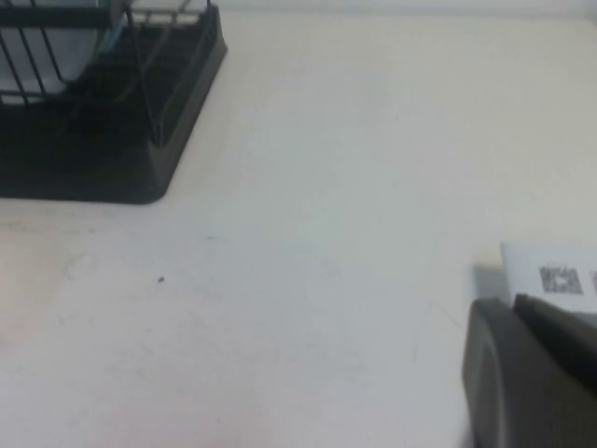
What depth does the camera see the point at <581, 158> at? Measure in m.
Close to 0.453 m.
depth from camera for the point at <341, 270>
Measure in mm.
Roughly 350 mm from the viewpoint.
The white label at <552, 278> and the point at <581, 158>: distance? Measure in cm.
The distance is about 19.2 cm.
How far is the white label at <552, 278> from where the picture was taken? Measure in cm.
The white label at <552, 278> sits about 30.6 cm away.
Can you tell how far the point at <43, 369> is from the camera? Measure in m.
Around 0.292 m.
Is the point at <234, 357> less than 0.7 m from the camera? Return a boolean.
true
